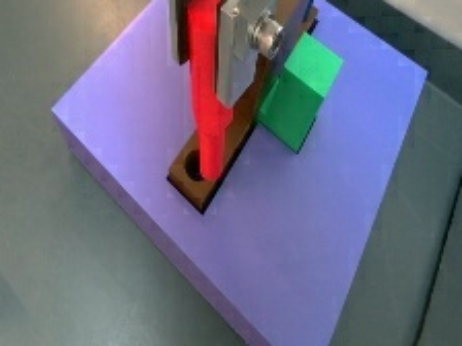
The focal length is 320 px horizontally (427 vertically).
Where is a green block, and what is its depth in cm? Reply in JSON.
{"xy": [291, 104], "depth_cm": 22.1}
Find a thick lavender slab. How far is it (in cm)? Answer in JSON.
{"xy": [277, 252], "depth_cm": 21.6}
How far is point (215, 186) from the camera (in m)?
0.23
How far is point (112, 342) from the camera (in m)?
0.24
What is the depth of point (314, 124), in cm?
25.7
